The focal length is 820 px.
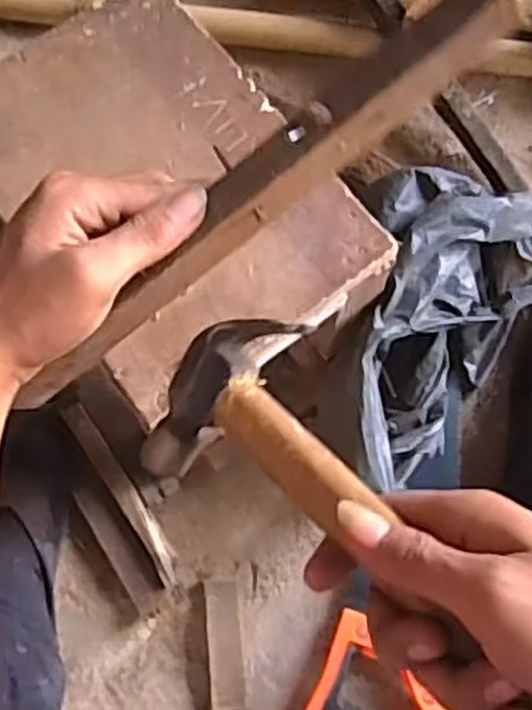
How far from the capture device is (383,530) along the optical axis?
314 mm

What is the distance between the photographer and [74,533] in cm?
73.9

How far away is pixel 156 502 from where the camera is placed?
0.746 m

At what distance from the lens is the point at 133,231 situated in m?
0.339

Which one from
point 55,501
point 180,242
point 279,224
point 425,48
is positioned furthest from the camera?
point 55,501

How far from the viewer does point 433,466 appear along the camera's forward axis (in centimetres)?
72.2

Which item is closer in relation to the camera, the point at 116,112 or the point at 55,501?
the point at 116,112

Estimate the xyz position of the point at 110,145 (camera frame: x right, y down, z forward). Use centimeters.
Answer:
(-12.0, -16.2, 62.7)

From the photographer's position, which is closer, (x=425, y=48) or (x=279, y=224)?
(x=425, y=48)

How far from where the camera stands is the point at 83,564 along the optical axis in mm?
740

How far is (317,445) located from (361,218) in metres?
0.309

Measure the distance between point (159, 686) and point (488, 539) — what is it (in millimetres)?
528

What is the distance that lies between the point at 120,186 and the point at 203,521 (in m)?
0.463

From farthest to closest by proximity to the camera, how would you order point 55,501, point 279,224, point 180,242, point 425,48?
1. point 55,501
2. point 279,224
3. point 180,242
4. point 425,48

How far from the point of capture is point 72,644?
2.417 ft

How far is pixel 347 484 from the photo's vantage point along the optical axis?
335 millimetres

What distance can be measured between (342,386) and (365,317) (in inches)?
2.36

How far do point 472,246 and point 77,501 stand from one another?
41.4 cm

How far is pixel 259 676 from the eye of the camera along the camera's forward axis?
0.751m

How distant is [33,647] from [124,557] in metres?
0.109

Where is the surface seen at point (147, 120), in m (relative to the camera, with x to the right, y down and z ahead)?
(-0.093, -0.184, 0.635)

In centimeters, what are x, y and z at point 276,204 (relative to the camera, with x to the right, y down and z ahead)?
(0.5, -6.6, 35.6)
